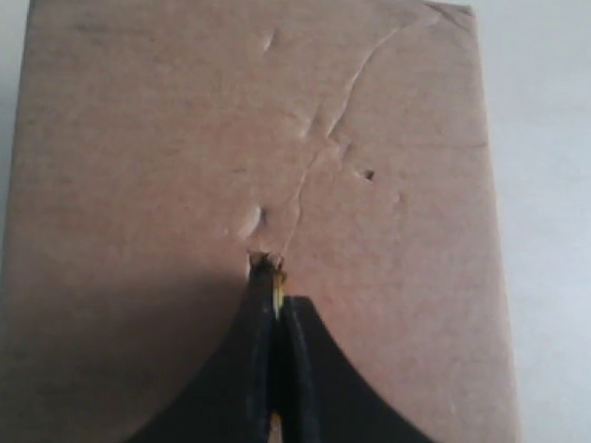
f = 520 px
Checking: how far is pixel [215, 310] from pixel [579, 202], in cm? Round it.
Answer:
22 cm
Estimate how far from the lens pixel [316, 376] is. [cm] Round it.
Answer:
8 cm
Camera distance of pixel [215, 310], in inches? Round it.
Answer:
5 in
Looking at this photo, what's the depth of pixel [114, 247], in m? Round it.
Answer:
0.13 m
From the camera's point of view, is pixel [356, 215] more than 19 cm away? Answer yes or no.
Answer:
no
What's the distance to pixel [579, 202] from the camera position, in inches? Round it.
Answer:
11 in
